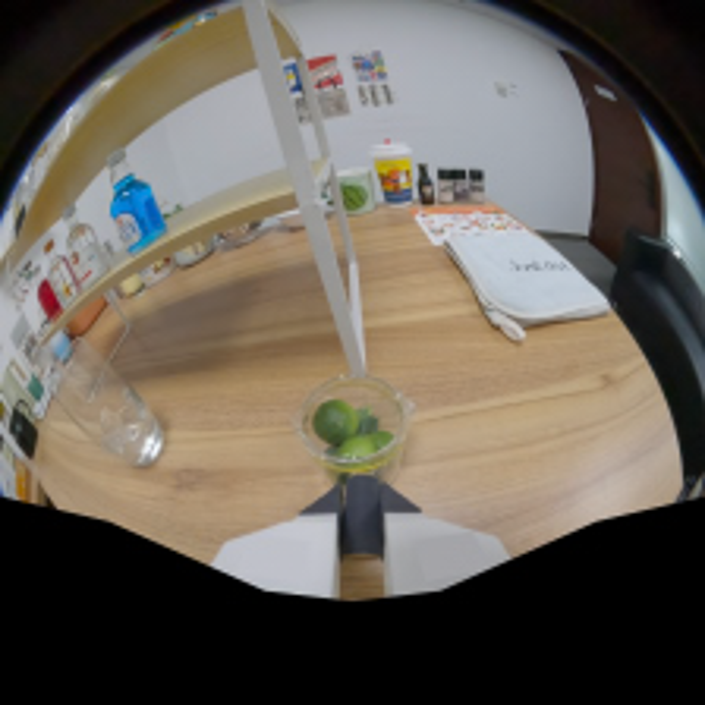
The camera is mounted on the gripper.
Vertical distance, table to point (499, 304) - 2 cm
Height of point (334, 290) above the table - 9 cm
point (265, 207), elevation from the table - 15 cm
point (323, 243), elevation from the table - 13 cm
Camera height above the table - 18 cm
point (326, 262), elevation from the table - 11 cm
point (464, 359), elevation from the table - 0 cm
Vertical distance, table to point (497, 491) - 0 cm
